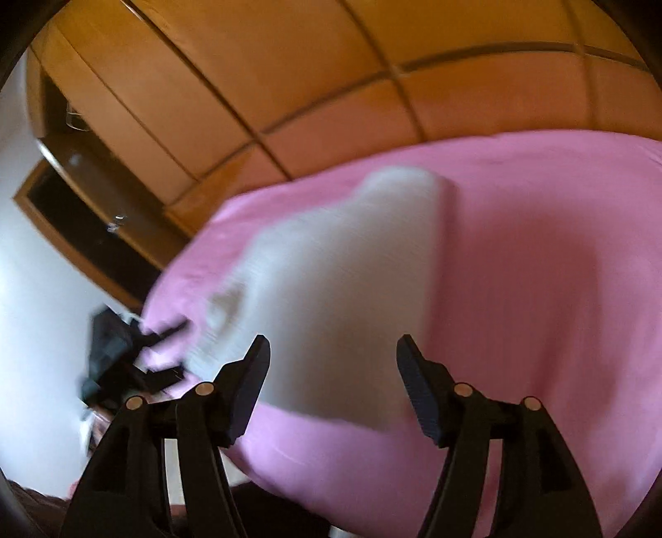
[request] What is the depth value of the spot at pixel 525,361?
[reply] 14.9 cm
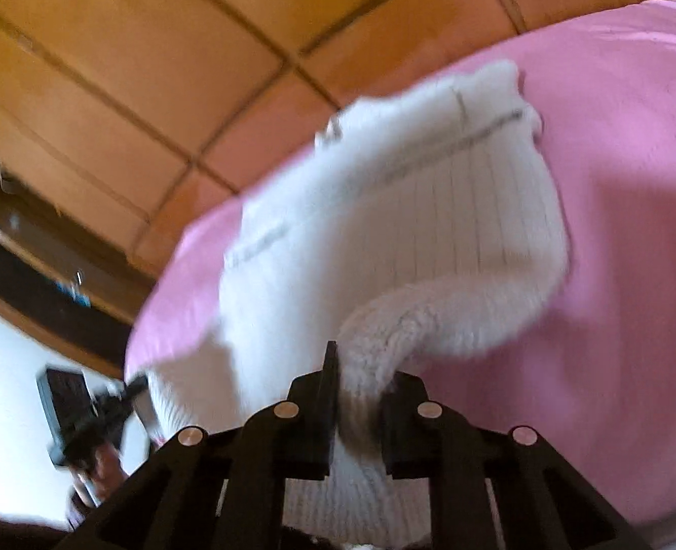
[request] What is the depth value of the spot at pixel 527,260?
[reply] 14.7 cm
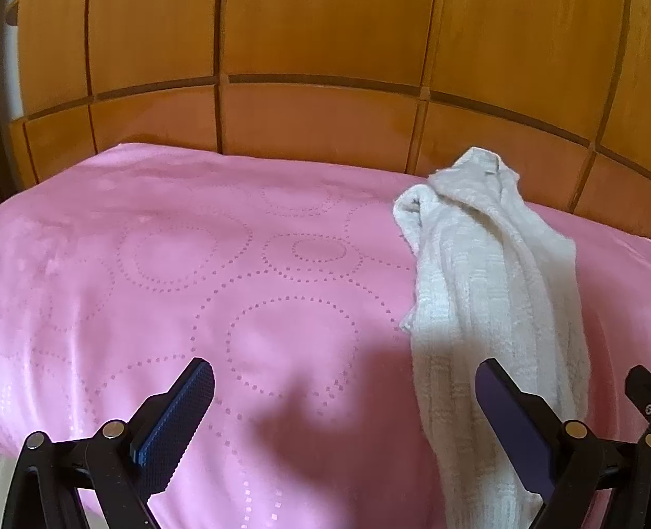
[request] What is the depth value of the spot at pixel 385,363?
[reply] 24.1 cm
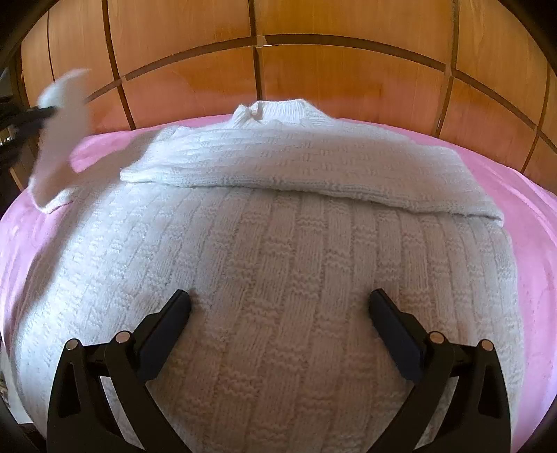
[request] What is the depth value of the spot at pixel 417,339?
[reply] 6.2 cm
